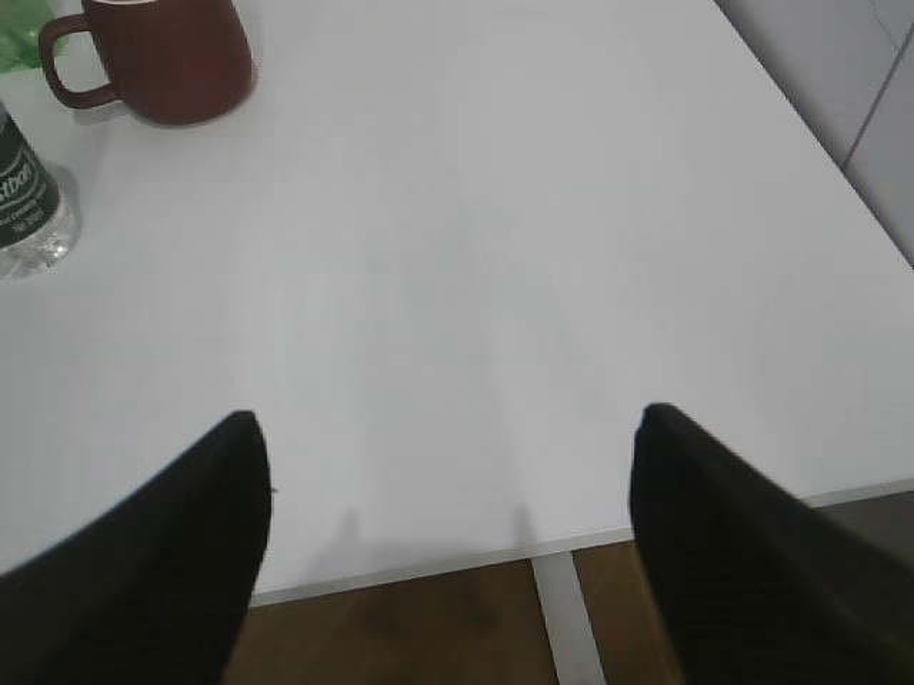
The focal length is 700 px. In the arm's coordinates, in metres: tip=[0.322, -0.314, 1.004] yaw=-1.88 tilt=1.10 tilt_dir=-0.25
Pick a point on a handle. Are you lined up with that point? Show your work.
Handle: at (62, 27)
Going straight down, the gripper lands at: (499, 663)
Offset right in the image ≈ -0.203 m
Offset up in the image ≈ 0.288 m
Image right, in the arm's axes = (cos(yaw), sin(yaw)) = (cos(-1.88), sin(-1.88)) = (-0.304, -0.953)
Image up, in the arm's axes = (-sin(yaw), cos(yaw)) = (0.953, -0.304)
Move = offset right × image right + offset up × image up = -0.203 × (-0.304, -0.953) + 0.288 × (0.953, -0.304) = (0.336, 0.106) m
Target = tip + move = (0.322, -0.314) + (0.336, 0.106) = (0.658, -0.208) m
Distance to move = √(0.336² + 0.106²) = 0.352 m
Lined up (within 0.02 m)? 0.352 ≥ 0.02, so no
